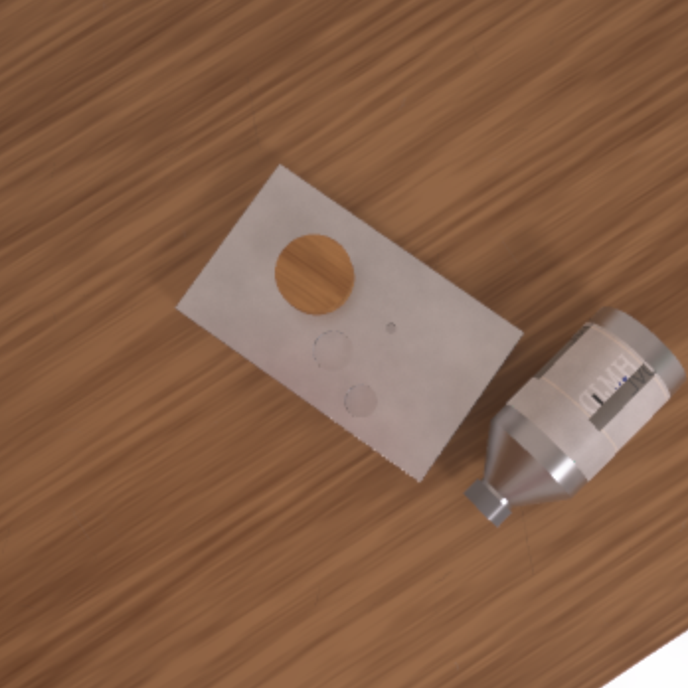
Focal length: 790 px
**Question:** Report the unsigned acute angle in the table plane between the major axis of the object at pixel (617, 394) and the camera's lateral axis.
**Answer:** roughly 45 degrees

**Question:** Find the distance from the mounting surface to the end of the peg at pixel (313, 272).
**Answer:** roughly 1.9 cm

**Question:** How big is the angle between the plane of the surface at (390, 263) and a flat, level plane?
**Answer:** roughly 0 degrees

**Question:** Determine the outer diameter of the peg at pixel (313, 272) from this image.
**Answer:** roughly 5.0 cm

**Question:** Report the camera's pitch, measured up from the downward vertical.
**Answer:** roughly 7 degrees

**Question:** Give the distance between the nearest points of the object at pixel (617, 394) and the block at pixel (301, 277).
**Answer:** roughly 1.5 cm

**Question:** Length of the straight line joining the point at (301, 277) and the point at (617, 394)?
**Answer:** roughly 20.8 cm

